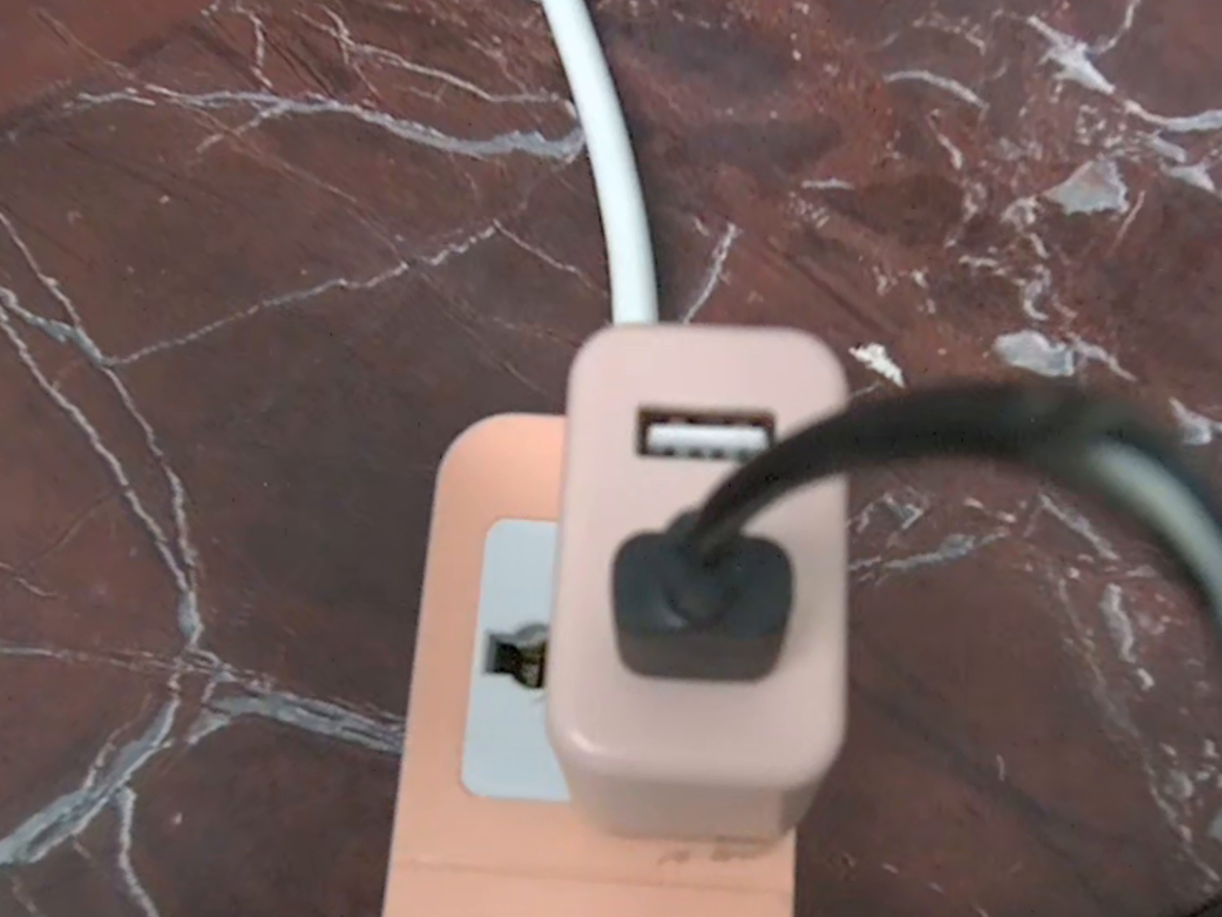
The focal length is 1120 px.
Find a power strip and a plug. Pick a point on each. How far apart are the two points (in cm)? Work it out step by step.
Power strip: pixel (523, 894), depth ≈ 13.4 cm
Plug: pixel (699, 652), depth ≈ 8.8 cm
Gap in the image plane ≈ 3.5 cm
Depth gap = 13.4 - 8.8 = 4.6 cm
Total distance = √(gap in the image plane² + depth gap²) = √(3.5² + 4.6²) = 5.8 cm
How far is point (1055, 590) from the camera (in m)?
0.175
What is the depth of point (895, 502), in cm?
17.9
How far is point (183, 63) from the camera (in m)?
0.204
